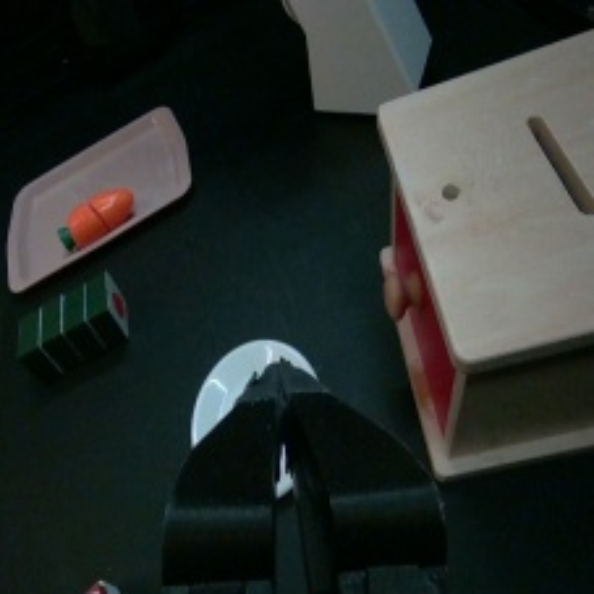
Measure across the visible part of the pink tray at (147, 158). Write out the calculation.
Physical size ≈ 20.6 cm
Opposite edges: (9, 249), (183, 143)
Apparent size = √((183 - 9)² + (249 - 143)²) = 204 px
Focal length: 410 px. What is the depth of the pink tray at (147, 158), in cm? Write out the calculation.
Distance = focal length × physical size / apparent size = 410 × 20.6 / 204 = 41.4 cm
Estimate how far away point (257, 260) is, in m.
0.355
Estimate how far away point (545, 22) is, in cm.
38.4
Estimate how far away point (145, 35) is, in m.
0.530
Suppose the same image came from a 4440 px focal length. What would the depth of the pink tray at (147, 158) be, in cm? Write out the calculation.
Distance = focal length × physical size / apparent size = 4440 × 20.6 / 204 = 448.4 cm
